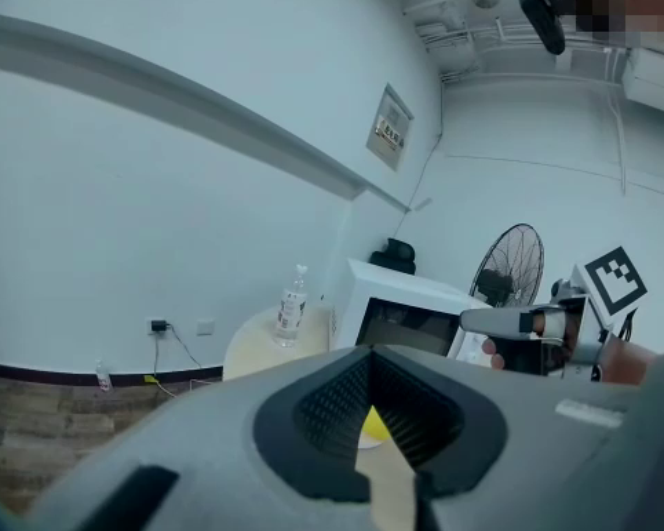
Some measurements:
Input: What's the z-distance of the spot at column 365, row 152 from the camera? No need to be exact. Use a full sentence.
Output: The camera is separated from the spot at column 365, row 152 by 4 ft.
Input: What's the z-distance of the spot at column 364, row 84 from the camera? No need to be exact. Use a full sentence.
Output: The camera is separated from the spot at column 364, row 84 by 3 ft.
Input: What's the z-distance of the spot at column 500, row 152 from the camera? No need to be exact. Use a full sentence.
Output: The camera is separated from the spot at column 500, row 152 by 4 ft.
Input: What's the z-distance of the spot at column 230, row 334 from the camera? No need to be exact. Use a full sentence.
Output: The camera is separated from the spot at column 230, row 334 by 4 ft.
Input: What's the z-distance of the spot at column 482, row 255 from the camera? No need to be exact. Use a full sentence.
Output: The camera is separated from the spot at column 482, row 255 by 5 ft.
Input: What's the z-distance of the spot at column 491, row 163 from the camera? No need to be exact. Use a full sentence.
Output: The camera is separated from the spot at column 491, row 163 by 5 ft.
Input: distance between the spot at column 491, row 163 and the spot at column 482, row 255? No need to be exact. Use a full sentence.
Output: Measured in 3D, the distance from the spot at column 491, row 163 to the spot at column 482, row 255 is 3 ft.
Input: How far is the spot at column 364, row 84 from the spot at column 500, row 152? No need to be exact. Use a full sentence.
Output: Measured point to point, the spot at column 364, row 84 and the spot at column 500, row 152 are 4 ft apart.
